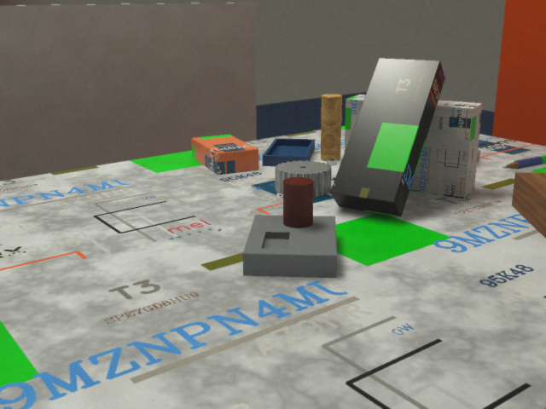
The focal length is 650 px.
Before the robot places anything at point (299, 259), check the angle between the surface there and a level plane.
approx. 89 deg
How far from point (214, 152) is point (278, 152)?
approx. 102 mm
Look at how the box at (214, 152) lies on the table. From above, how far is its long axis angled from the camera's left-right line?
approx. 65 deg
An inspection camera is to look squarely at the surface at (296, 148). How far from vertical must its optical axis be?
approx. 2 deg
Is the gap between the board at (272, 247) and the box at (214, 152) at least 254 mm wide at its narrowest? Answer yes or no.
no
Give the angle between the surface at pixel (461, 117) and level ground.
approx. 90 deg
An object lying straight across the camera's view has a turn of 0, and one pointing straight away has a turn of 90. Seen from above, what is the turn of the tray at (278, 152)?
approx. 81 deg
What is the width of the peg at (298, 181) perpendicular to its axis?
approx. 21 mm
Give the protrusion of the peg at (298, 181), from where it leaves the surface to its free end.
approx. 31 mm
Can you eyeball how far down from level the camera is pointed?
approx. 18 deg
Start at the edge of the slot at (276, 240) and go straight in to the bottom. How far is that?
approx. 5 mm
